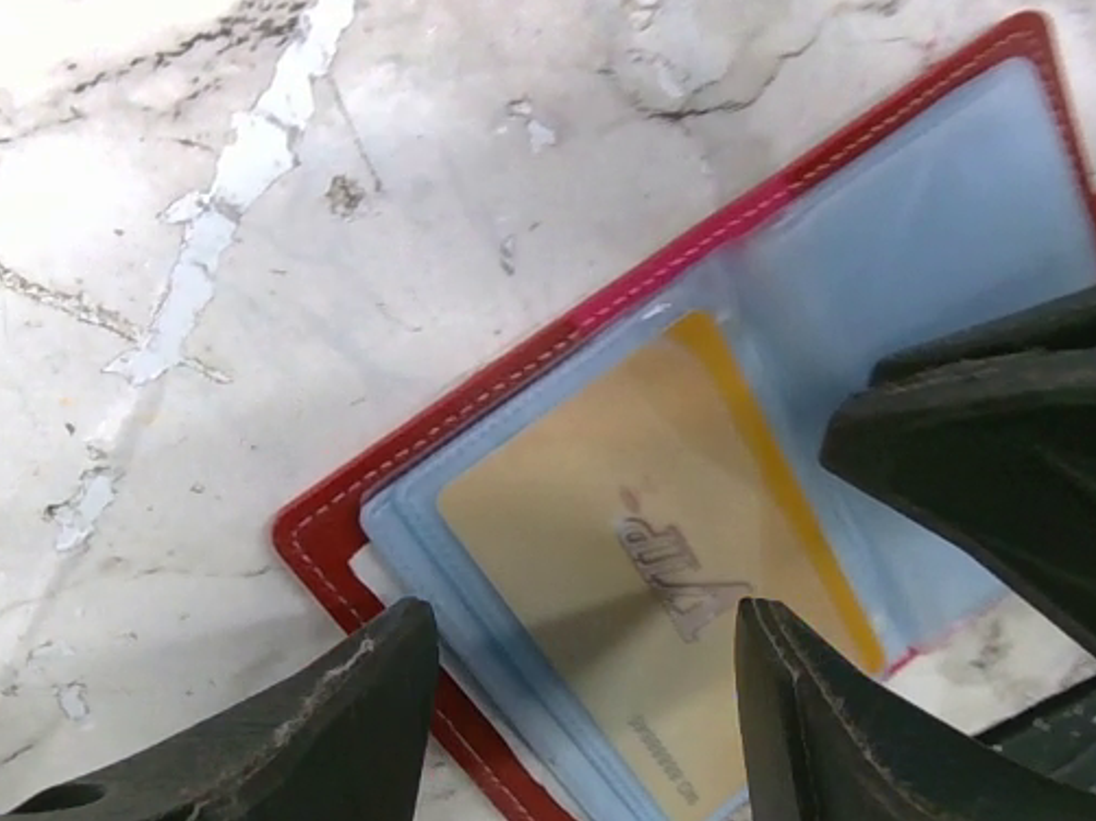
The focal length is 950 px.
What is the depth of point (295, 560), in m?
0.147
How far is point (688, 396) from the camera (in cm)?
16.0
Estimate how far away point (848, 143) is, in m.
0.164
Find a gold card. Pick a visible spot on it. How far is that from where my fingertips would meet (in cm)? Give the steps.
Where the fingertips would meet: at (589, 620), depth: about 14.9 cm
Gold card: at (629, 520), depth: about 16.3 cm
Ahead = object depth - fingertip depth = 16.3 - 14.9 = 1.4 cm
Right of the fingertips: about 0.6 cm
Down from the fingertips: about -1.5 cm
Total distance = sqrt(ahead^2 + right^2 + down^2) = sqrt(1.4^2 + 0.6^2 + (-1.5)^2) = 2.1 cm
